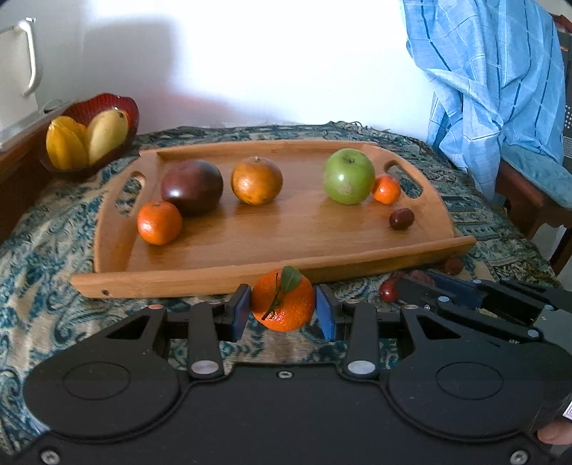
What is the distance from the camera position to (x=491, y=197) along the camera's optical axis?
1.647 feet

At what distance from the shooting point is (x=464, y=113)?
49.5 centimetres

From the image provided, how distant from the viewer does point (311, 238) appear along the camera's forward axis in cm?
25.0

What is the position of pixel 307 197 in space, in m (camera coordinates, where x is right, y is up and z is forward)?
(0.026, 0.032, 0.301)

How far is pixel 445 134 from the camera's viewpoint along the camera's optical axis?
2.060 ft

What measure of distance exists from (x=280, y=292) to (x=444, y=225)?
0.210 meters

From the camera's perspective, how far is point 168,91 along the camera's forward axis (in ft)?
1.815

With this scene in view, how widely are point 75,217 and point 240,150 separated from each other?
25.6 centimetres

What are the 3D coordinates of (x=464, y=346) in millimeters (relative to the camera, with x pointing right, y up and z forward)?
(53, -35, 60)

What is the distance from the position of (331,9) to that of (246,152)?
1.500 feet

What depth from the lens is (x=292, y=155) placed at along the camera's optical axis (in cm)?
39.1

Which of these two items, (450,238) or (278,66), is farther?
(278,66)

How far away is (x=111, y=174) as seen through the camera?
345 mm

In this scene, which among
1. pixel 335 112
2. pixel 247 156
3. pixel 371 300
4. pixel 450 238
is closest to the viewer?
pixel 371 300

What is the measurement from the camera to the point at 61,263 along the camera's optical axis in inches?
8.24

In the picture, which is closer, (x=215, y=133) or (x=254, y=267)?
(x=254, y=267)

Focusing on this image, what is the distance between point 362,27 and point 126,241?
0.687 m

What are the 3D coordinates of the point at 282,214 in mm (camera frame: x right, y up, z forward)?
(-3, 12, 276)

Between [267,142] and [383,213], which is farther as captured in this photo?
[267,142]

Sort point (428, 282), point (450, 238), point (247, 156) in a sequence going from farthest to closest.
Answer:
point (247, 156)
point (450, 238)
point (428, 282)

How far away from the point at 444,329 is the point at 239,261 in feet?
0.574

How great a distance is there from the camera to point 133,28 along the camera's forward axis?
430mm

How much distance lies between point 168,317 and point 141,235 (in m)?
0.150
